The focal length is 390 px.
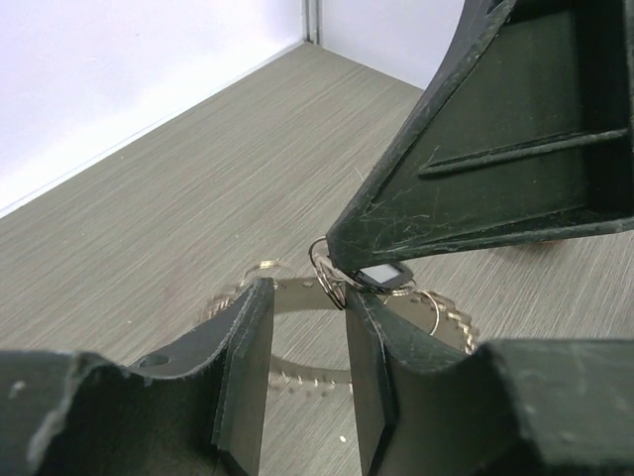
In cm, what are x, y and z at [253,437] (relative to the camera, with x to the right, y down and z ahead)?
(-1.6, 4.9, 9.5)

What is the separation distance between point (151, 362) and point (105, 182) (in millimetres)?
555

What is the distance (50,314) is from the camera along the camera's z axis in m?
0.421

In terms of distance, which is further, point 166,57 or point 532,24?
point 166,57

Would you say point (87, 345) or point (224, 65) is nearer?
point (87, 345)

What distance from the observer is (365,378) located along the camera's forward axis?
3.55 inches

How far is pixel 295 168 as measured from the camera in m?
0.552

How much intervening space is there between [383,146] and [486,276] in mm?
245

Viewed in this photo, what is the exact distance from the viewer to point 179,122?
0.623 meters

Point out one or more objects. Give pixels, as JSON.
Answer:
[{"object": "key", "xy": [385, 275]}]

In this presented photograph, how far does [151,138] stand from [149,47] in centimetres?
13.2

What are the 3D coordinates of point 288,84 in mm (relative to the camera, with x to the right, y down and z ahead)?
(-51, -273, 682)

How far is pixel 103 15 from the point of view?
19.99 inches

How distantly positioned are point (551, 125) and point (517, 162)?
0.040ft

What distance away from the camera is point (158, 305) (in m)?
0.425

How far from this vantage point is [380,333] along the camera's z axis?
90 millimetres

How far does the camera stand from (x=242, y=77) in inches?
27.54

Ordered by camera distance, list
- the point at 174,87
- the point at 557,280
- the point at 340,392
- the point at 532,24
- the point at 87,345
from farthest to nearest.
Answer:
the point at 174,87, the point at 557,280, the point at 87,345, the point at 340,392, the point at 532,24
